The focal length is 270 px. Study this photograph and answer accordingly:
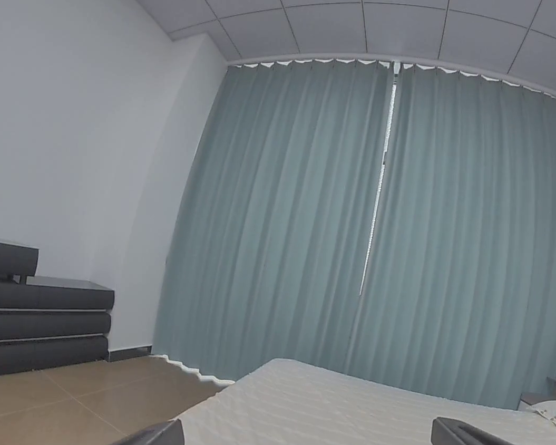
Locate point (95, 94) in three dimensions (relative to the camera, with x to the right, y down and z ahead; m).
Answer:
(-1.407, -1.059, 1.925)

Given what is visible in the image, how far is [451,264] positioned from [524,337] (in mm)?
736

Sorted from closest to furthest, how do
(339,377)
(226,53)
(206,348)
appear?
1. (339,377)
2. (206,348)
3. (226,53)

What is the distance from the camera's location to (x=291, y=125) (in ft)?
7.534

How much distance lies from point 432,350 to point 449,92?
6.603 feet

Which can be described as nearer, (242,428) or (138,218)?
(242,428)

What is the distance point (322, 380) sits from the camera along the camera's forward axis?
118.0 cm

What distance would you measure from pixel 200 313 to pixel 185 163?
1.308 metres

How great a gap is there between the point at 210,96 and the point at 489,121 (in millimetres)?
2425

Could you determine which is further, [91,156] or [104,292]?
[91,156]

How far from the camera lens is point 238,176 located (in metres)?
2.313

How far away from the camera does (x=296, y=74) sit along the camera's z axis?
2461 mm

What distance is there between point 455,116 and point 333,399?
2169 mm

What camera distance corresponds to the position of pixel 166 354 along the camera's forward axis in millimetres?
2081

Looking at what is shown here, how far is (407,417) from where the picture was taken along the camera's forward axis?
2.707 ft

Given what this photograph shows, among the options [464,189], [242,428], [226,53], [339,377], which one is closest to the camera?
[242,428]

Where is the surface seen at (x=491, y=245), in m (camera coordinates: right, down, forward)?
(1.423, 0.084, 1.532)

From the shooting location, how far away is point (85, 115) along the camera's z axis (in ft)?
6.183

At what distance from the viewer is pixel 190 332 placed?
2.054 m

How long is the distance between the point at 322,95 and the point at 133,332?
2.483m

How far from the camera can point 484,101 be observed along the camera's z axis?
6.065 ft

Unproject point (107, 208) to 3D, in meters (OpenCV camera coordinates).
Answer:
(-1.409, -0.174, 2.135)

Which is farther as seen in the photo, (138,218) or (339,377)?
(138,218)
